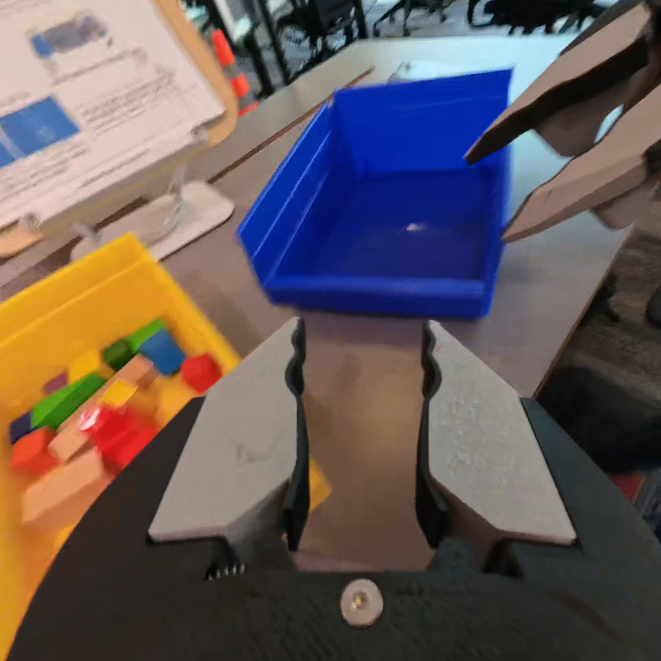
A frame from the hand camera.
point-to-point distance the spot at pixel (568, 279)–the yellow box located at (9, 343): 49.1 cm
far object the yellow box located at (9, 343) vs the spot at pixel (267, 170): the spot at pixel (267, 170)
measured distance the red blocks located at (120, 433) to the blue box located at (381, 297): 23.2 cm
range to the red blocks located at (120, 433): 28.6 cm
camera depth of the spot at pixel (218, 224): 54.0 cm
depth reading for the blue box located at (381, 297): 30.5 cm
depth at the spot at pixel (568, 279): 31.3 cm
